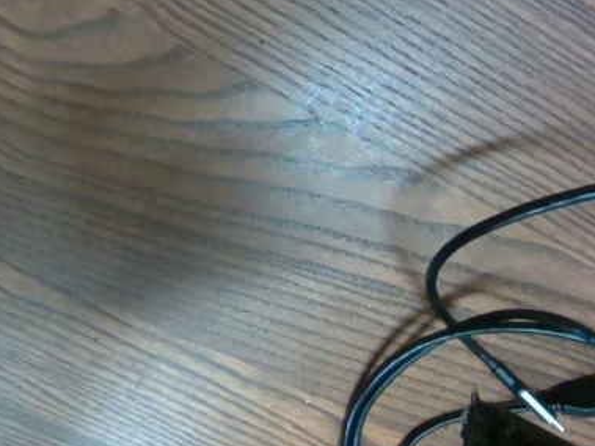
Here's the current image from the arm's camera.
**How much further from the lens than point 41,256 is point 521,393?**
5.7 cm

**What distance separates point 214,223 from the camera?**
22.9 cm

**Do you think point 416,164 or point 16,118 is closer to the camera?**
Point 16,118

**Measure the straight-line distance from point 250,170 to point 521,393.**
18.1 cm

**Can you tell how far point 418,223 is from the camera?**
24.5 cm

**How far off is point 250,170 from whoever took this picture?**
22.6 cm

